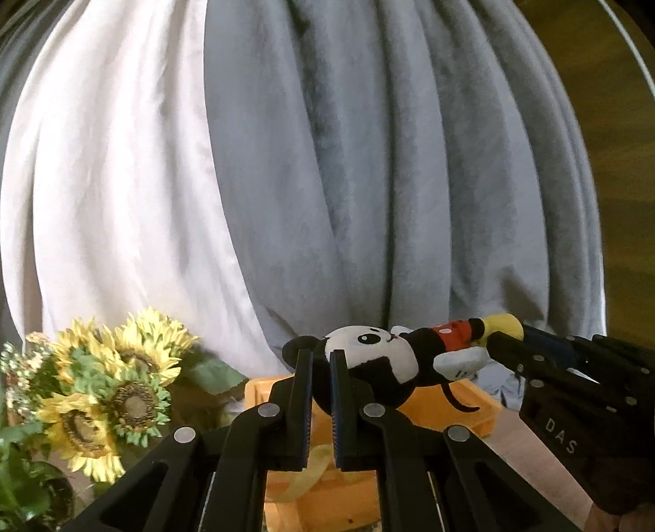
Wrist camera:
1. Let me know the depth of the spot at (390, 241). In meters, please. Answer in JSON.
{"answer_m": 0.408}
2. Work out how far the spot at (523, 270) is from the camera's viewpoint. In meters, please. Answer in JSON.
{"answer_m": 0.377}
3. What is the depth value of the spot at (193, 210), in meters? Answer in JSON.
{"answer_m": 0.373}
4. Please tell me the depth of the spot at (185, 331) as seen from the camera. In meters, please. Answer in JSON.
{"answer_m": 0.290}
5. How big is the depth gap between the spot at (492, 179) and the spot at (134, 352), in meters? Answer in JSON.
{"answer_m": 0.131}
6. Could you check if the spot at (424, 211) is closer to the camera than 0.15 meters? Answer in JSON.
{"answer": false}
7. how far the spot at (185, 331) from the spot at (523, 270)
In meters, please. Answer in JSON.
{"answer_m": 0.516}
